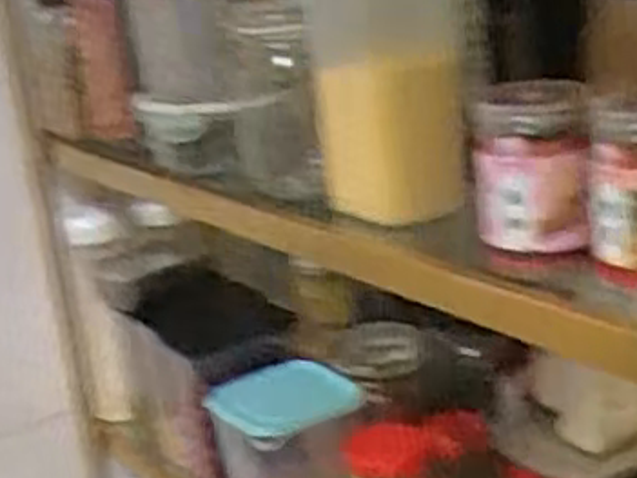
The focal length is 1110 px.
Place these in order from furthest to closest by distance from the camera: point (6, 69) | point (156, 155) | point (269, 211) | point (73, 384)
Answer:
1. point (73, 384)
2. point (6, 69)
3. point (156, 155)
4. point (269, 211)

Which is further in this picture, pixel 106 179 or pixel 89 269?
pixel 89 269

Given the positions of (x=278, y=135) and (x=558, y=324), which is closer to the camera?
(x=558, y=324)

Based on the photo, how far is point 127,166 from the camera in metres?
1.118

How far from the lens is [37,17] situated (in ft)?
4.058

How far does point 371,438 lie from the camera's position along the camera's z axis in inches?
42.73

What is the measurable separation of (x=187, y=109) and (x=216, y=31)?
9.3 cm

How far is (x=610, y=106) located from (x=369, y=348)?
1.824ft

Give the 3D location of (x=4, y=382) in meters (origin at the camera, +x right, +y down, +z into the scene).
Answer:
(-0.412, 0.188, 1.465)

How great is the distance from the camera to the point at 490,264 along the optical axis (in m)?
0.717

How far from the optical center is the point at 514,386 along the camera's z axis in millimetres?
1141

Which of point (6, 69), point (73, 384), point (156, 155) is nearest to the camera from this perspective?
point (156, 155)

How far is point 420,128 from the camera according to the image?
31.99 inches

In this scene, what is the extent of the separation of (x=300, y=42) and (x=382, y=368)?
1.265ft

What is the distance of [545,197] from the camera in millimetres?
666

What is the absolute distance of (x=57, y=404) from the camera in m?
1.459

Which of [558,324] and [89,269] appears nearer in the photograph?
[558,324]

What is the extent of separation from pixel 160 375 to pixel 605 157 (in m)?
0.777

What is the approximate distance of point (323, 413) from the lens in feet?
3.677

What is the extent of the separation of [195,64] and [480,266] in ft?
1.320

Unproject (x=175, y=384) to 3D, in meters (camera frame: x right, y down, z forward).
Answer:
(-0.166, 0.168, 1.286)

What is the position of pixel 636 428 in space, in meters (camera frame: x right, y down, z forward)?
(0.303, 0.180, 1.048)

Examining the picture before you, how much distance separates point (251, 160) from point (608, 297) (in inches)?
16.36
